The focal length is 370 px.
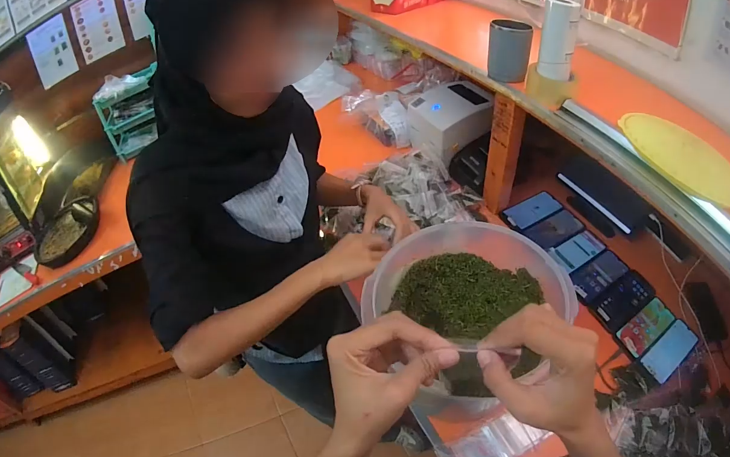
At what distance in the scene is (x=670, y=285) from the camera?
599 millimetres

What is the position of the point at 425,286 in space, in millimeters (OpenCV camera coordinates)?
(88, 84, 531)

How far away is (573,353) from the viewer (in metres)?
0.21

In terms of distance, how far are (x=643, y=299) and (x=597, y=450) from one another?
540mm

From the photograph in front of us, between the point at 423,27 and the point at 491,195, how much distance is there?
811 millimetres

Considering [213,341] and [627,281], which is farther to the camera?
[627,281]

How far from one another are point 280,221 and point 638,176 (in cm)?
54.0

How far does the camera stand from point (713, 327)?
51.1 cm

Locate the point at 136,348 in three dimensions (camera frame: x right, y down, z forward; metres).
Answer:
(-1.128, 0.568, 1.489)

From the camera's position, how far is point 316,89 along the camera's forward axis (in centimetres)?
132.0

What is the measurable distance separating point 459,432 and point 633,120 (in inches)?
23.03

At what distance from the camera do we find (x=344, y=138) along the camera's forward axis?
1.08 meters

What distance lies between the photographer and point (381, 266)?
0.48 metres

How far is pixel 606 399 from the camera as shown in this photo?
0.48 m

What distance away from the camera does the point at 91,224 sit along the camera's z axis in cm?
104.0

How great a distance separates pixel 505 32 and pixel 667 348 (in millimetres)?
689

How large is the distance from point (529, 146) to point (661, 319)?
61.1 cm

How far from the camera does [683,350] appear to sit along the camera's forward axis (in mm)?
496

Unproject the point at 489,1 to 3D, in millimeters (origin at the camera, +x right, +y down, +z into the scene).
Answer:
(427, -830, 1112)
